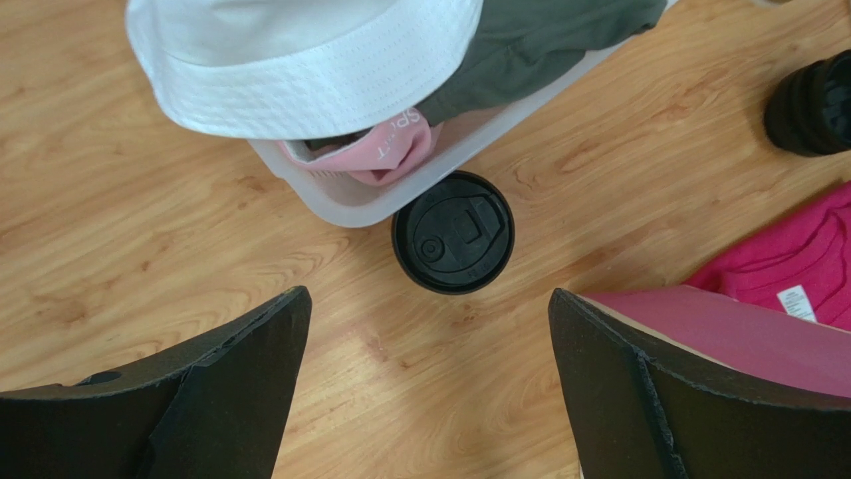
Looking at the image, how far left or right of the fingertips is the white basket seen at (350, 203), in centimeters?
left 5.5

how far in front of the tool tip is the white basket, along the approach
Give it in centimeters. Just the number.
12.5

